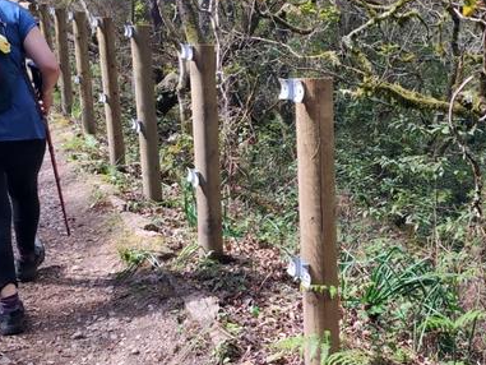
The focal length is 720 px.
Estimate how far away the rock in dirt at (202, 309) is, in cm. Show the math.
Edges: (184, 307), (220, 307)
Physical span ≈ 19.3 cm
Span in pixels = 220 - 184 = 36 px
Distance from the camera = focal length × physical span / span in pixels = 720 × 19.3 / 36 = 386.0 cm
